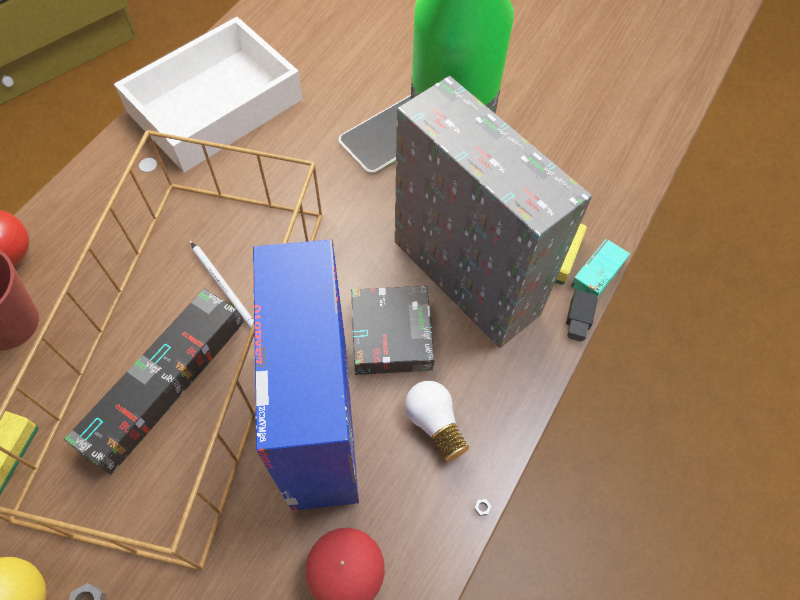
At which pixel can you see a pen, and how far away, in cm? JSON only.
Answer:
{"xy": [222, 285], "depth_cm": 73.1}

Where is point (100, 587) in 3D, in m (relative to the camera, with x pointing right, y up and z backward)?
(-0.259, -0.248, -0.597)

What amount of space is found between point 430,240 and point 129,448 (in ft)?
1.142

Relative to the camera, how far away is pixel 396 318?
0.693 metres

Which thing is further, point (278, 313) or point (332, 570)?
point (332, 570)

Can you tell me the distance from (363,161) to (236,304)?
23.0 cm

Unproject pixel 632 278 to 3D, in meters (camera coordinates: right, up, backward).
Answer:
(0.597, 0.055, -1.775)

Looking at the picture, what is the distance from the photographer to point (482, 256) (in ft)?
2.035

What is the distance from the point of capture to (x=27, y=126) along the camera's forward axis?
198.1 centimetres

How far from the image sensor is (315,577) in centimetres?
55.5

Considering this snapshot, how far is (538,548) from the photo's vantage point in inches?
57.40

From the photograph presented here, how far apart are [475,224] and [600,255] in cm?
21.1

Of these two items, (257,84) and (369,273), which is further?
(257,84)

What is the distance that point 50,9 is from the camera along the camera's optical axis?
1833 millimetres

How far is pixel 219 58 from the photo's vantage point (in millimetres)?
887

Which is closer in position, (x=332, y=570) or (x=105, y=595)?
(x=332, y=570)

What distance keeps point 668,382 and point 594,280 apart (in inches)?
40.72

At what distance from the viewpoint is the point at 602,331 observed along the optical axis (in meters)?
1.702
